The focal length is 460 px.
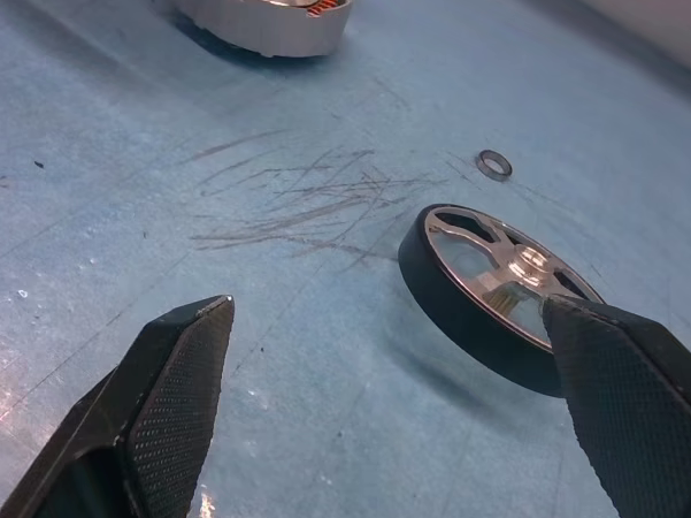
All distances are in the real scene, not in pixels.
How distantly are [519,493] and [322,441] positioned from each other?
0.065 metres

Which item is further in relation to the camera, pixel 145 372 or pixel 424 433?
pixel 424 433

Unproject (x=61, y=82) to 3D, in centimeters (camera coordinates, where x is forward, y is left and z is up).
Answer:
(17.2, 11.1, 6.9)

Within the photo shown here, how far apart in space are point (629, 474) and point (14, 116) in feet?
0.656

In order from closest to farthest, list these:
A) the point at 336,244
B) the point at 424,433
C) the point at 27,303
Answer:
the point at 27,303
the point at 424,433
the point at 336,244

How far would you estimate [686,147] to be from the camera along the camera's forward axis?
362mm

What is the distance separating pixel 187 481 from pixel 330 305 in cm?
8.9

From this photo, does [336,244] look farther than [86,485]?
Yes

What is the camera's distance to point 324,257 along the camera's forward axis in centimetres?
17.1

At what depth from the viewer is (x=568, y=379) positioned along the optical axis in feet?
0.303

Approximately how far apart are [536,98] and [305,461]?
301mm

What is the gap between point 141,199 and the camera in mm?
155

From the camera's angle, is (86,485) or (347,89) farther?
(347,89)

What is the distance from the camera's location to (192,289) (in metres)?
0.142

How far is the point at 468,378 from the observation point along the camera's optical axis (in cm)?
16.0

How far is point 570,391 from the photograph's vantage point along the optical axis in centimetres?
9.1

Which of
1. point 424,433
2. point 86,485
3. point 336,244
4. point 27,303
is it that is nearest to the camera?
point 86,485

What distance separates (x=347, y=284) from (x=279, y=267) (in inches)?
1.01

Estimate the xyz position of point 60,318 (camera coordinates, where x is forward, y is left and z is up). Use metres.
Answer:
(0.123, 0.079, -0.016)

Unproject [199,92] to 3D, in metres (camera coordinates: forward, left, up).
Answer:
(0.199, 0.065, 0.074)

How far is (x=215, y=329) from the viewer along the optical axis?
90 mm

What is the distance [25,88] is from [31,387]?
11.7cm

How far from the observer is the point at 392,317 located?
0.165m
